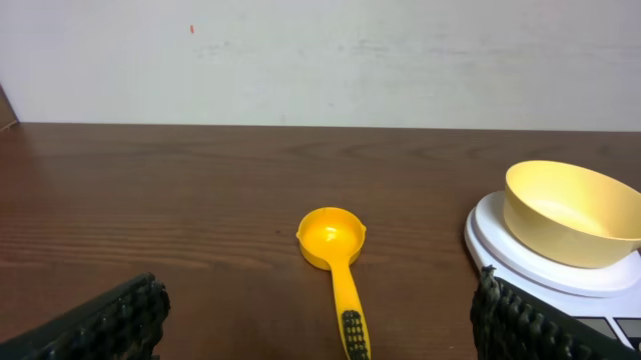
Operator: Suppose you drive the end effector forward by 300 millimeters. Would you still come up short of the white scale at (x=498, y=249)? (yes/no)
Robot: no
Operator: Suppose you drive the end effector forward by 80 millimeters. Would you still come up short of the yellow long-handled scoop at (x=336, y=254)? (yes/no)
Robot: yes
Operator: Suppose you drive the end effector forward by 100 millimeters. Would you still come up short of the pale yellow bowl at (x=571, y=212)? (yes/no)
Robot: yes
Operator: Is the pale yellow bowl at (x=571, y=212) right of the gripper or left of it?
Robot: right
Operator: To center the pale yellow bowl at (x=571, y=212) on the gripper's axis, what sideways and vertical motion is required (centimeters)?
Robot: 25 to the right, then 10 down
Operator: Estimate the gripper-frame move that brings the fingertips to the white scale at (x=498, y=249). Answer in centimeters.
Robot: 16 to the right, then 11 down, then 16 forward
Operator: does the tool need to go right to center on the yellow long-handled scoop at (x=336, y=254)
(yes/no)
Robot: yes
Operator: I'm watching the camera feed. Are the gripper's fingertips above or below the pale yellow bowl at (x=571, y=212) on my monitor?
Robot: below
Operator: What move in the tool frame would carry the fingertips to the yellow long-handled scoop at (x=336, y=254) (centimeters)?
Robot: 1 to the right, then 14 down, then 19 forward
